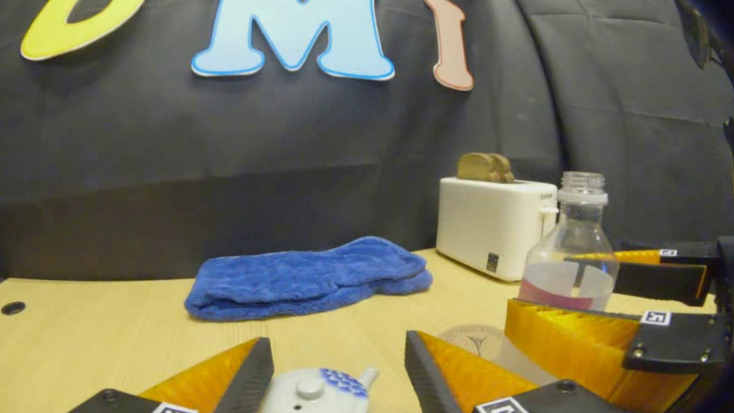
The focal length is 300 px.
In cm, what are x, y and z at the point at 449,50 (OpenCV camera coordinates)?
(21.0, -42.7, 60.7)

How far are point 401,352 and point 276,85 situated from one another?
48.7 cm

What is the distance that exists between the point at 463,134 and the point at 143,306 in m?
0.734

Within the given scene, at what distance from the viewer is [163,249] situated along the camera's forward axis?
0.408 metres

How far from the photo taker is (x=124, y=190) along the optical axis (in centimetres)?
36.2

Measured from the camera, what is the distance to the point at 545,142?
69.4 centimetres

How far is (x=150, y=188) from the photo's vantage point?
1.257ft

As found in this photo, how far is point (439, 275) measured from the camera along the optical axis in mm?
491

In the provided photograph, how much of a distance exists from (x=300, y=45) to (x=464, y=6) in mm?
534

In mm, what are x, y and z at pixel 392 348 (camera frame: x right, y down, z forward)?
(31, 170, 280)

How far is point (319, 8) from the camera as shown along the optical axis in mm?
461

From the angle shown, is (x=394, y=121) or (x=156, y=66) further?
(x=394, y=121)

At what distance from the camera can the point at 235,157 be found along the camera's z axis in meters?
0.442

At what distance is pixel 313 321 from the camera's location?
0.339 m

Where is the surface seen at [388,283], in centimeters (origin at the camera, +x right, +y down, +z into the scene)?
(3.2, 12.6, 41.4)

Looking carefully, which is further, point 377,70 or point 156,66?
point 377,70

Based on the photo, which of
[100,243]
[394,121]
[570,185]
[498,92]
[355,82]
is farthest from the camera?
[498,92]

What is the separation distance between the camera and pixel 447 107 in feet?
2.024

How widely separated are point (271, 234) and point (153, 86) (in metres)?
0.365

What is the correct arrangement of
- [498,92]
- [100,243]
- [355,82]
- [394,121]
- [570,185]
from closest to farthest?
[570,185], [100,243], [355,82], [394,121], [498,92]

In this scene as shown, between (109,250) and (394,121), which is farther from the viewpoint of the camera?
(394,121)

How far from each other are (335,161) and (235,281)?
0.943 ft

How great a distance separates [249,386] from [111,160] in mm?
477
